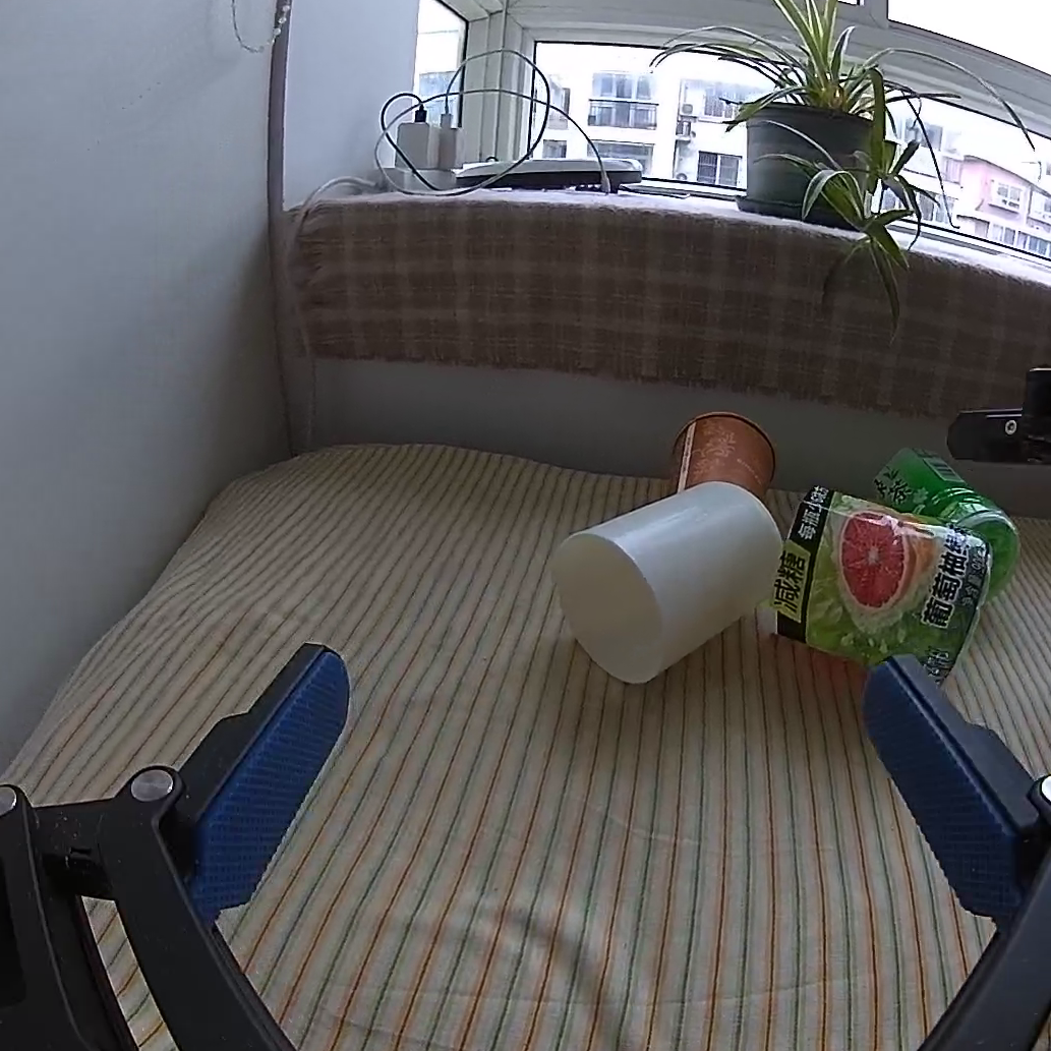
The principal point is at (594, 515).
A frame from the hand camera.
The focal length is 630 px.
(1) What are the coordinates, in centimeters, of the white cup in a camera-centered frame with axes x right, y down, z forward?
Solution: (2.3, 4.0, 24.8)
